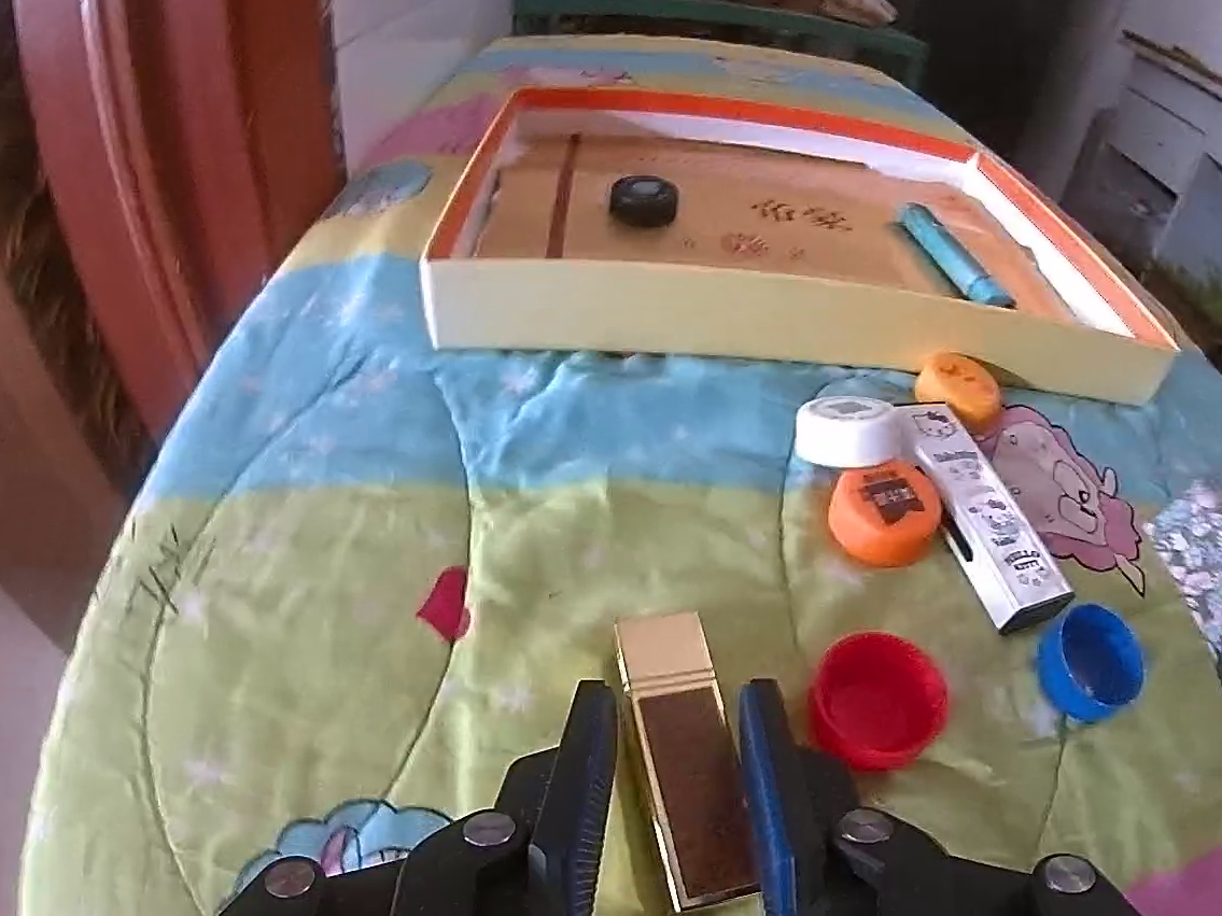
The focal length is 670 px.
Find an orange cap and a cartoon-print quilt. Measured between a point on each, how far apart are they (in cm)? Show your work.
Orange cap: at (885, 512), depth ≈ 16.7 cm
Cartoon-print quilt: at (377, 555), depth ≈ 15.3 cm
Offset in the image plane ≈ 12.9 cm
Depth offset = 16.7 − 15.3 = 1.4 cm
Distance = √(offset in the image plane² + depth offset²) = √(12.9² + 1.4²) = 13.0 cm
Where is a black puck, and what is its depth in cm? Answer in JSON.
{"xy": [646, 201], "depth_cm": 25.6}
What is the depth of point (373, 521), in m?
0.16
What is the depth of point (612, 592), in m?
0.16
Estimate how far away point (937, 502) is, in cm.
17.2
